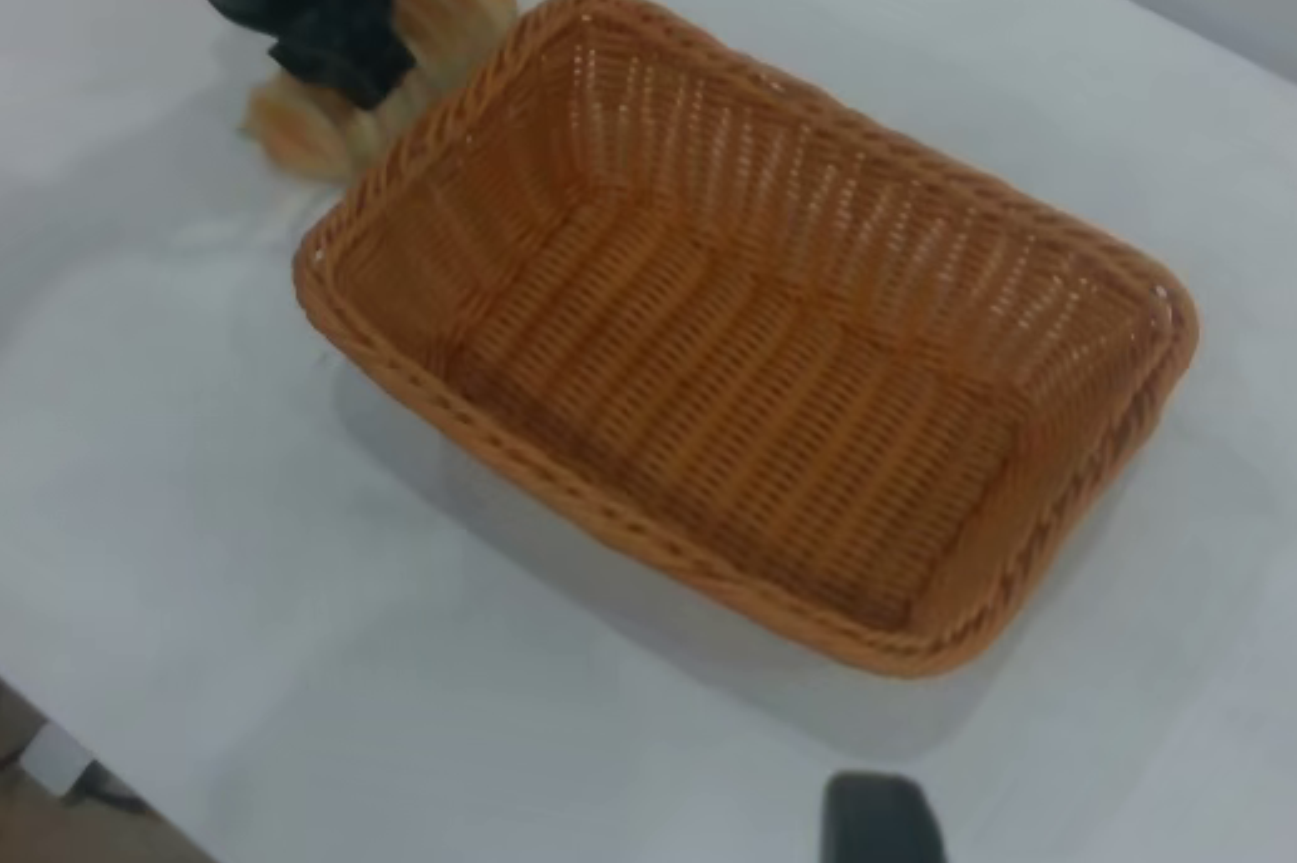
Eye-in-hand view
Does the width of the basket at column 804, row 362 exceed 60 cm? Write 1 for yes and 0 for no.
0
